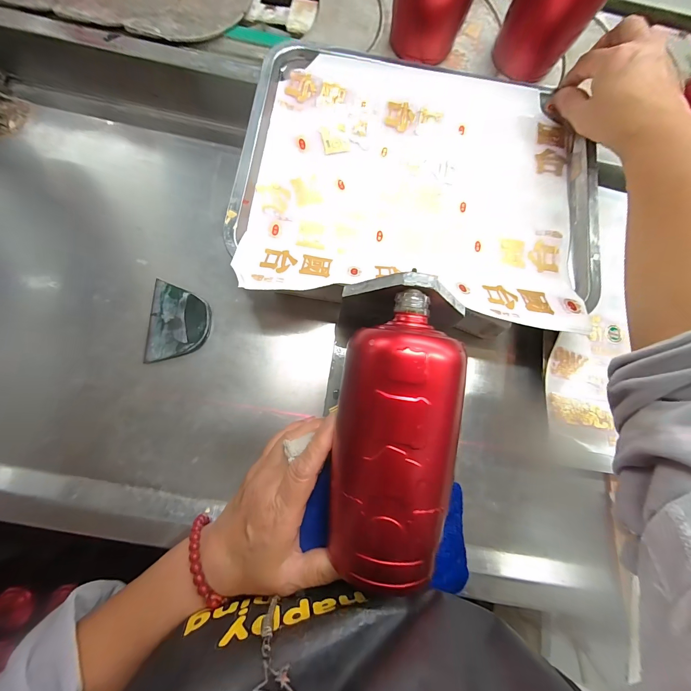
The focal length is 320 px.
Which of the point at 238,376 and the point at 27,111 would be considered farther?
the point at 27,111

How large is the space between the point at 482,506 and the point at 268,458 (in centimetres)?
21.9

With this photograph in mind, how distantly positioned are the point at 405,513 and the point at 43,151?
0.56m

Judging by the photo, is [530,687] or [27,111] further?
[27,111]

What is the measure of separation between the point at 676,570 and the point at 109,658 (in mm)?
357

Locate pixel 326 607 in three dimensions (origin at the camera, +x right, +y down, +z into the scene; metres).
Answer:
(-0.013, 0.174, 0.213)

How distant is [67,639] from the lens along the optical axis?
0.23m

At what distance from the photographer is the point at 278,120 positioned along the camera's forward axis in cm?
32.1

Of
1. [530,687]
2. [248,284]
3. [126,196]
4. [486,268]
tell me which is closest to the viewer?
[530,687]

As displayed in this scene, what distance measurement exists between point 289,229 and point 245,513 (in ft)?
0.80

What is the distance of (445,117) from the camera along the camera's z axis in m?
0.34

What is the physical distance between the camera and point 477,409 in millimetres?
344

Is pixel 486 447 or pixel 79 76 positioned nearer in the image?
pixel 486 447

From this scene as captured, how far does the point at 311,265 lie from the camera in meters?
0.28

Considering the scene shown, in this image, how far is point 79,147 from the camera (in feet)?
1.36

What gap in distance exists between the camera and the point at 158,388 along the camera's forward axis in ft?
1.03

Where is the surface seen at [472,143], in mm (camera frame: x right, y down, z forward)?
(134, -213, 340)

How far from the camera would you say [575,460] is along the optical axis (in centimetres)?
29.7

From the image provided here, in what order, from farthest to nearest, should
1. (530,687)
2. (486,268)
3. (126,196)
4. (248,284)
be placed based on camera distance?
(126,196)
(486,268)
(248,284)
(530,687)

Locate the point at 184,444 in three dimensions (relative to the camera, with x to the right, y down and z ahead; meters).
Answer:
(-0.153, 0.094, 0.305)

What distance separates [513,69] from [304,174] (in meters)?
0.29

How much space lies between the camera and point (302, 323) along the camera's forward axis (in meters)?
0.34
